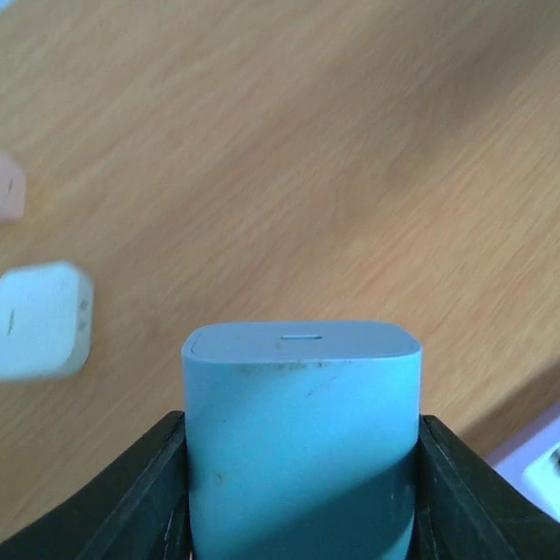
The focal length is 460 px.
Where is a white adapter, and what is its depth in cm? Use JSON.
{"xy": [39, 321], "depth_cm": 25.6}
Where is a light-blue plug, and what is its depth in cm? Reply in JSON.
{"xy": [301, 432], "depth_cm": 7.3}
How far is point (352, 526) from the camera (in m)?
0.076
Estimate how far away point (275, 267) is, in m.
0.267
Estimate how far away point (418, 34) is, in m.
0.315
